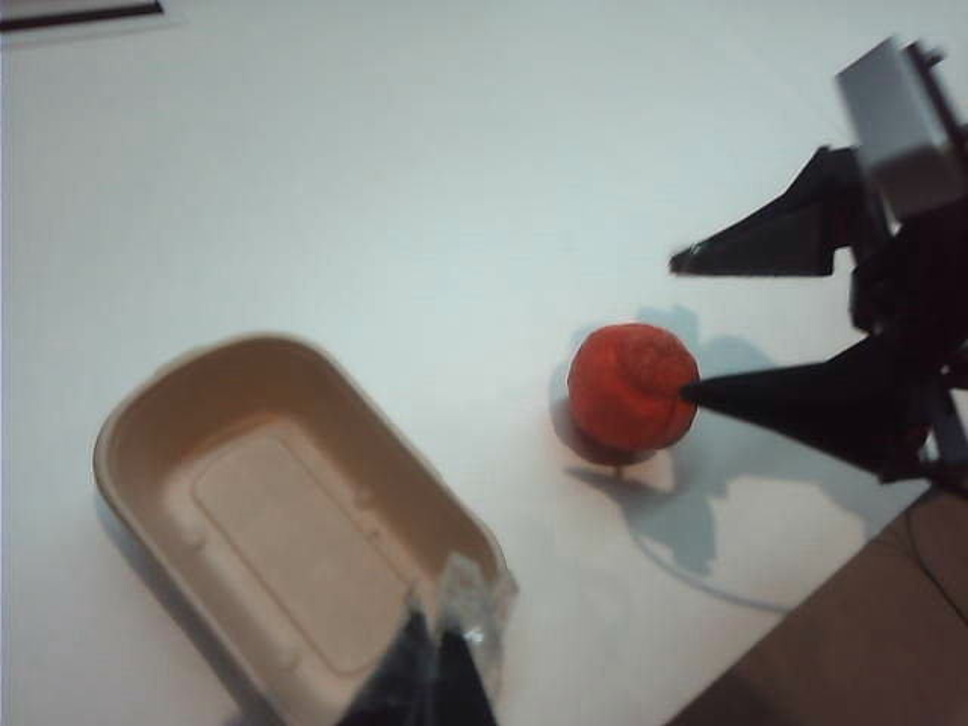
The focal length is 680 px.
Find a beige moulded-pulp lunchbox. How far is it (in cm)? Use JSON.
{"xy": [291, 513], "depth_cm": 34.1}
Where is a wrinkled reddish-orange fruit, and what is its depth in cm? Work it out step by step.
Location: (629, 369)
Opposite edges: (632, 324), (632, 451)
Size in the image = 451 - 324 = 127 px
Real size ~ 7.0 cm
Depth = focal length * real size / size in the image = 680 * 7.0 / 127 = 37.5 cm
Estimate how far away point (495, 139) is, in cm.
53.0
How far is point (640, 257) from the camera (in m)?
0.504
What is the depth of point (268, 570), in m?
0.325
